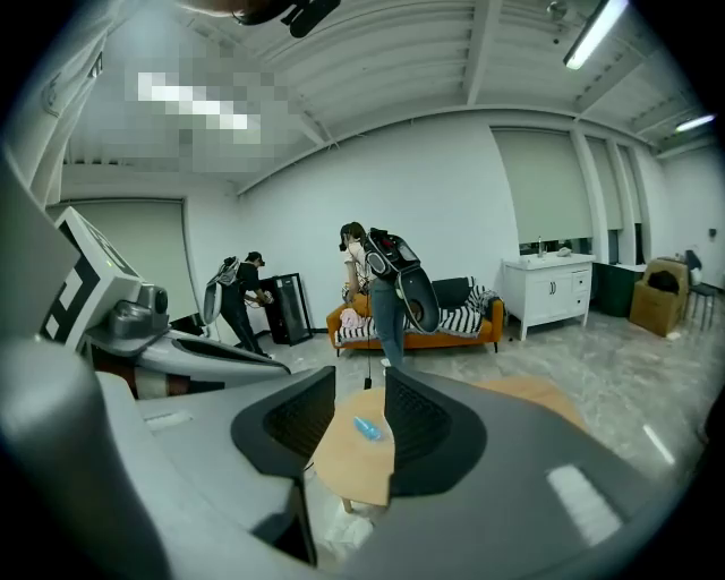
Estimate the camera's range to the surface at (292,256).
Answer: 257.1 cm.
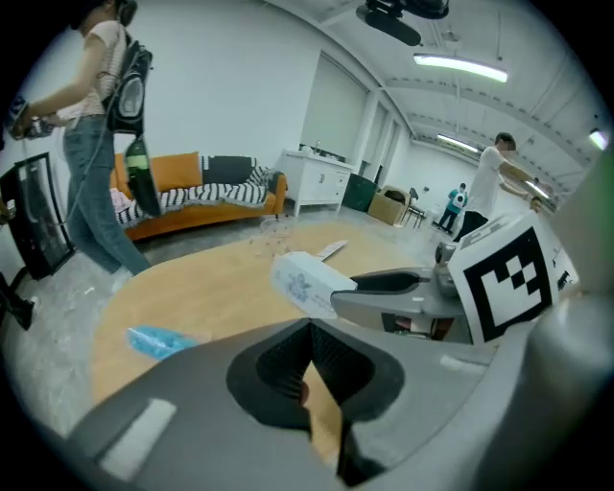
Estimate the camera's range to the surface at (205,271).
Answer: 30.2 cm.
